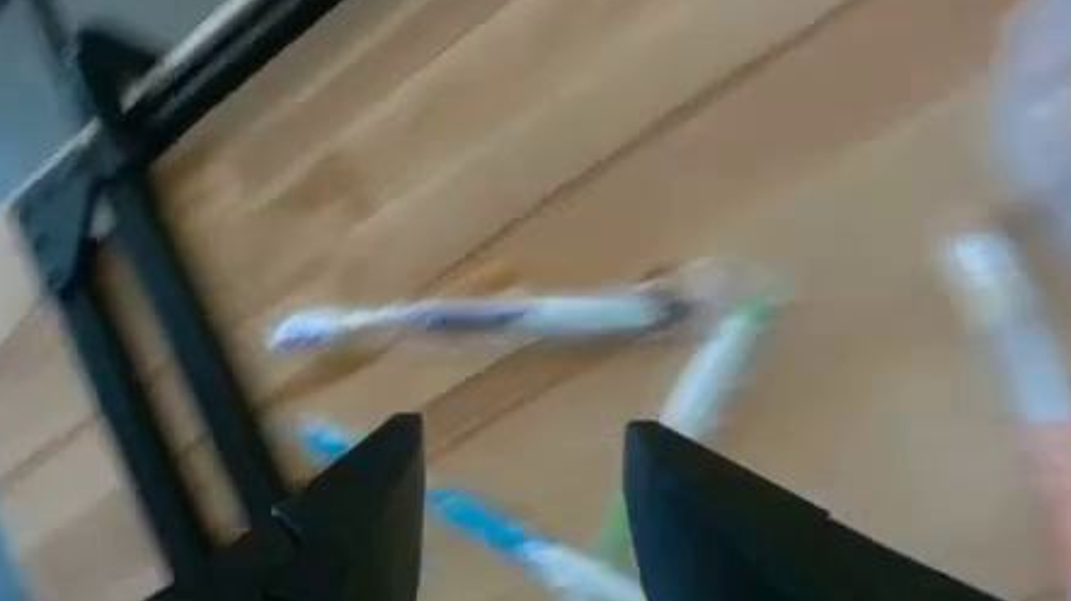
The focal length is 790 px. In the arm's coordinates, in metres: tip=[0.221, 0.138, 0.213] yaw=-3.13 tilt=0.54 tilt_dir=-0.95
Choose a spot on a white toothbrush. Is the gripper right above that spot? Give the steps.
White toothbrush: at (483, 318)
Where the gripper would land: (657, 406)
Error right in the picture ≈ -0.072 m
Error up in the picture ≈ 0.037 m
Picture right, in the arm's axes = (cos(yaw), sin(yaw)) = (cos(-3.13), sin(-3.13)) = (-1.000, -0.012)
Picture up, in the arm's axes = (-sin(yaw), cos(yaw)) = (0.012, -1.000)
Move = error right × picture right + error up × picture up = -0.072 × (-1.000, -0.012) + 0.037 × (0.012, -1.000) = (0.072, -0.036) m
New position = tip + move = (0.221, 0.138) + (0.072, -0.036) = (0.293, 0.102) m
Length of the move = √(0.072² + (-0.036)²) = 0.080 m
Lined up (within 0.02 m)? 0.080 ≥ 0.02, so no
